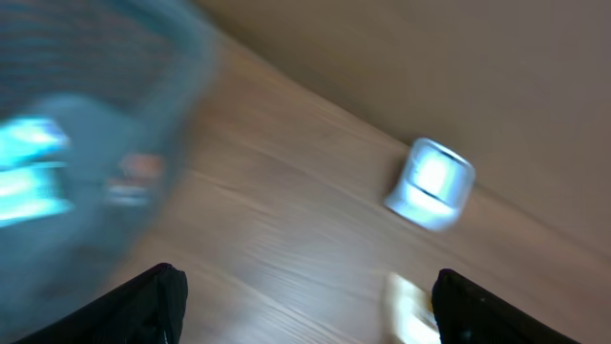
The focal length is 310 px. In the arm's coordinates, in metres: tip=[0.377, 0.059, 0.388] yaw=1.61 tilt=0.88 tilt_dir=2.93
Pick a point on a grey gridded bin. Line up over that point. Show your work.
Grey gridded bin: at (121, 52)
Spot straight below the gripper: (227, 294)
Gap right in the picture ≈ -0.152 m
Gap up in the picture ≈ 0.251 m
Picture right, in the arm's axes = (cos(yaw), sin(yaw)) = (cos(1.61), sin(1.61)) = (-0.039, 0.999)
Picture up, in the arm's axes = (-sin(yaw), cos(yaw)) = (-0.999, -0.039)
Move = gap right * picture right + gap up * picture up = -0.152 * (-0.039, 0.999) + 0.251 * (-0.999, -0.039) = (-0.245, -0.162) m
New position = tip + move = (0.377, 0.059) + (-0.245, -0.162) = (0.132, -0.103) m
Distance to move = sqrt((-0.245)^2 + (-0.162)^2) = 0.294 m
Lined up already (within 0.02 m)? 0.294 >= 0.02, so no
